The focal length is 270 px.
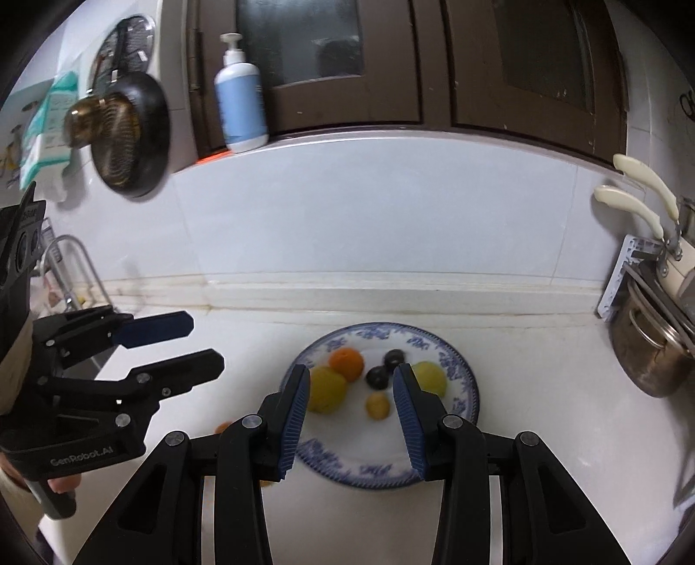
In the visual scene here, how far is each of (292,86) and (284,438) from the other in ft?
1.329

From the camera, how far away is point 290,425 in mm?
78

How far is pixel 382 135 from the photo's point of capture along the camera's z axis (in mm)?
272

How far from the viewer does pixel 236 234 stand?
36.2 cm

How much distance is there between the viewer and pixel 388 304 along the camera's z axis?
15.17 inches

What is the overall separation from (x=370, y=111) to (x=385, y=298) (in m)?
0.266

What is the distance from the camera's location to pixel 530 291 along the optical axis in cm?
33.8

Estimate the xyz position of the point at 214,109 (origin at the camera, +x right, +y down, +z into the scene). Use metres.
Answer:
(-0.217, -0.297, 0.299)

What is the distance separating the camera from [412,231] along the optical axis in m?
0.330

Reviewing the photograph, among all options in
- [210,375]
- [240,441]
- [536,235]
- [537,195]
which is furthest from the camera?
[536,235]

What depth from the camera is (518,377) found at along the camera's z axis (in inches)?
10.79

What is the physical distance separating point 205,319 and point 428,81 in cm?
50.5

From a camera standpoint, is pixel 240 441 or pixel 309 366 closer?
pixel 240 441

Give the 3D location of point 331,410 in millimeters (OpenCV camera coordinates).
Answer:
(-21, 112, 251)

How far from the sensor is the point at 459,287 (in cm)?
35.8

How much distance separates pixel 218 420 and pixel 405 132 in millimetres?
411

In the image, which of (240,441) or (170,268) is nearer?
(240,441)

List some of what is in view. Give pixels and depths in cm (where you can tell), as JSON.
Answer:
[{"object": "black pan", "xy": [130, 135]}, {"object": "pump bottle", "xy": [241, 104], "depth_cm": 25.4}, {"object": "blue-patterned plate", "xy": [369, 474], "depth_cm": 19.9}, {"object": "faucet", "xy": [86, 255]}]
